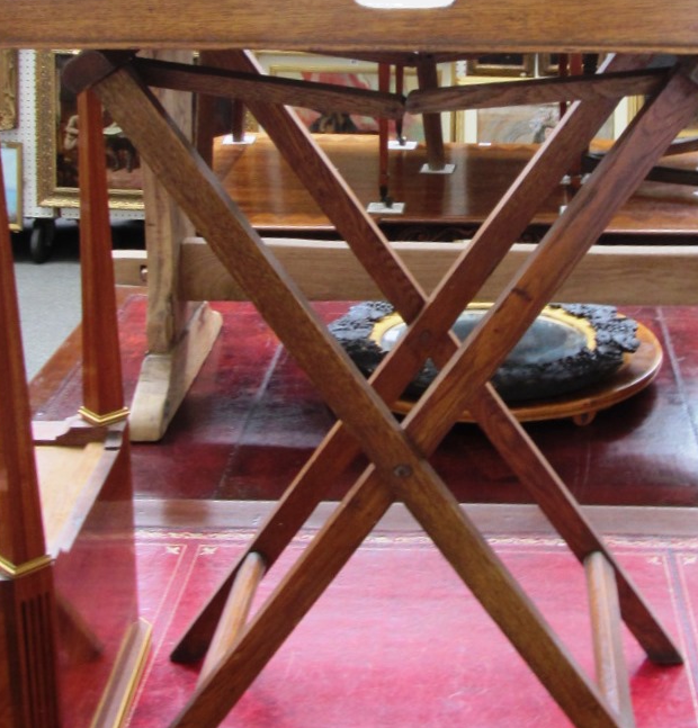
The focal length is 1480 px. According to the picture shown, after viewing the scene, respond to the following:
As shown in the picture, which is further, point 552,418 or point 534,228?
point 534,228

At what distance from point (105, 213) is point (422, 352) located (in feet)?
1.59

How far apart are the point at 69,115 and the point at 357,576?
3230mm

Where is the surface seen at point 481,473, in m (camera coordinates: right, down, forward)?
(0.27, 0.22, 3.00)

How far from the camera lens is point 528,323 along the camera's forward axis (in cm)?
168

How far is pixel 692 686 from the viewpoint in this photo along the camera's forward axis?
2167mm

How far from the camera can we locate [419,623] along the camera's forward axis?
235 centimetres

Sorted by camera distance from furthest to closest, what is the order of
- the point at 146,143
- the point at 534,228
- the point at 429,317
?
the point at 534,228 → the point at 429,317 → the point at 146,143

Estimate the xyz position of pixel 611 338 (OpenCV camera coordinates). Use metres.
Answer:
(0.59, -0.06, 3.33)

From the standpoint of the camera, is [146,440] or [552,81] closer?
[552,81]

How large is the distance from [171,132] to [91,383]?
1.96 feet

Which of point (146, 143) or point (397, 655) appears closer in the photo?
point (146, 143)

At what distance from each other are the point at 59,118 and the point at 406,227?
6.44 ft

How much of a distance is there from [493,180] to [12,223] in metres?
1.99

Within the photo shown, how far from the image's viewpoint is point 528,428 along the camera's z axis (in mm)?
3215

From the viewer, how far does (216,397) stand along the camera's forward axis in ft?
11.3

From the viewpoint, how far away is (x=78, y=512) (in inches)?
77.6

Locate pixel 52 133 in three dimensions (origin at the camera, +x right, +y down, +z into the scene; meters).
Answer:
(-1.05, -0.82, 5.32)

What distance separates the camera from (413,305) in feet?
7.07

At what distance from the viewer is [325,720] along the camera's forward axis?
82.8 inches

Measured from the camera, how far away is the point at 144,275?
3.70 metres

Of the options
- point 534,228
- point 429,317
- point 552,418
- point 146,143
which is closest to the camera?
point 146,143

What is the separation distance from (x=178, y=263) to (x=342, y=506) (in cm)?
169
